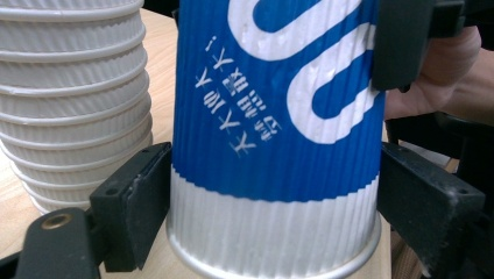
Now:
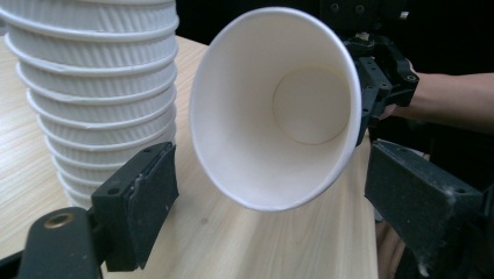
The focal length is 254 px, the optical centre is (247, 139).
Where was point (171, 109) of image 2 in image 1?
[145, 101]
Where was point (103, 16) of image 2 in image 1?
out of view
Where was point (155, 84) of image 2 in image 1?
[118, 70]
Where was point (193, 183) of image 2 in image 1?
hidden
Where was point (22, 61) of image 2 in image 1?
out of view
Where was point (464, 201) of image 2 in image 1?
on the gripper
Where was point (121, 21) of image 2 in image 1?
out of view
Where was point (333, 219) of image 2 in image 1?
hidden
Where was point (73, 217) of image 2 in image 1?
on the gripper
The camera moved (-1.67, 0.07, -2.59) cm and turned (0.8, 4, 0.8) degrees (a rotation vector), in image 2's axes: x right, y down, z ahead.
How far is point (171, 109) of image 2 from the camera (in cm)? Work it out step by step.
Match in image 1: (145, 101)
Lens distortion: small
Without the rotation = (145, 101) rotated by (-0.8, -4, -0.8) degrees = (123, 105)
Parallax in x = 123 − 171 = -48 px
Pixels from centre = 123 − 247 = -124 px
Depth = (focal length × move right − pixels from centre × move ahead) ÷ parallax = (254 × (-1.67) − (-124) × (-2.59)) ÷ (-48) = (-424.18 − 321.16) ÷ (-48) = -745.34 ÷ (-48) = 15.5 cm
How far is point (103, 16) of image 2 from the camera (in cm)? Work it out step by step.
Match in image 1: out of view, so can't triangulate
Estimated depth ≈ 10.1 cm
